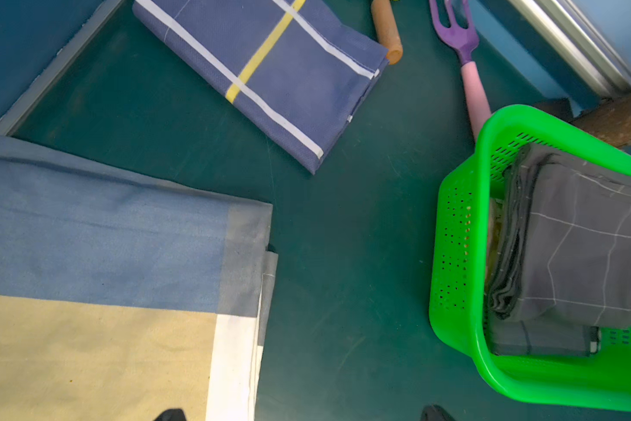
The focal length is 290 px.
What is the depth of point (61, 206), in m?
0.224
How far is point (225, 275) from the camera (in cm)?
24.2
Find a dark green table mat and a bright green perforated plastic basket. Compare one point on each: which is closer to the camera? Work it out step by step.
Dark green table mat: at (344, 280), depth ≈ 30.8 cm
Bright green perforated plastic basket: at (569, 397), depth ≈ 25.7 cm
Depths: 25.7 < 30.8
Closer: bright green perforated plastic basket
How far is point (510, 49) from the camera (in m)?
0.415
